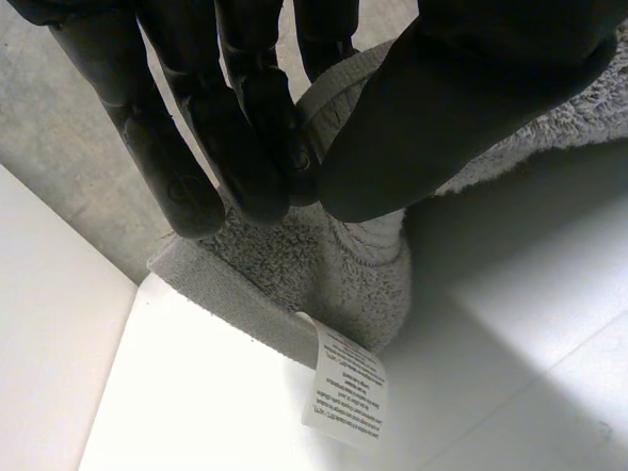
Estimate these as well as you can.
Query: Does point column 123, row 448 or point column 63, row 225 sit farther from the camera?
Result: point column 63, row 225
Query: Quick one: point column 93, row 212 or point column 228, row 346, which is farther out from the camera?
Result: point column 93, row 212
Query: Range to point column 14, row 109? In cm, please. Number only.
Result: 54.8
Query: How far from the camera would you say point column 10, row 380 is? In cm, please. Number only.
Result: 34.9
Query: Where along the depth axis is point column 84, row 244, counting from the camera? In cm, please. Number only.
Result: 59.8
